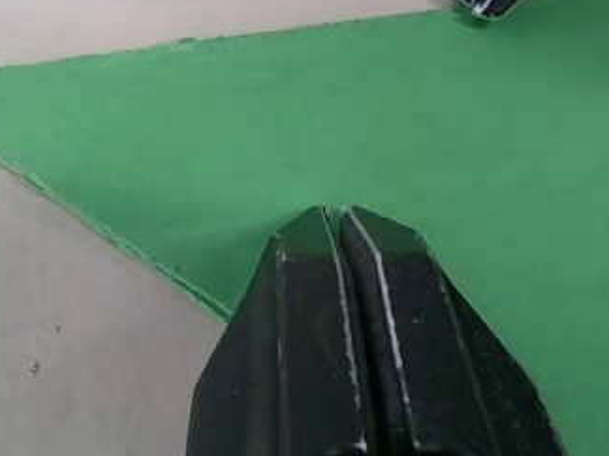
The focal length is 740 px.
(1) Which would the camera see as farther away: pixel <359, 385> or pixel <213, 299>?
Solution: pixel <213, 299>
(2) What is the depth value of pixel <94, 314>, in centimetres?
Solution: 10
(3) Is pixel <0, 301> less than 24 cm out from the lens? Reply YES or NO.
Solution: YES.
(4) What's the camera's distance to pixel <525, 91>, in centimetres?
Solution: 11
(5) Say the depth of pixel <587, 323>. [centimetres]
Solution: 10
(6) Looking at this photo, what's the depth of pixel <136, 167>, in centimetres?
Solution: 10
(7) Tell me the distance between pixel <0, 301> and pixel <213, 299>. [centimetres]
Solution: 3
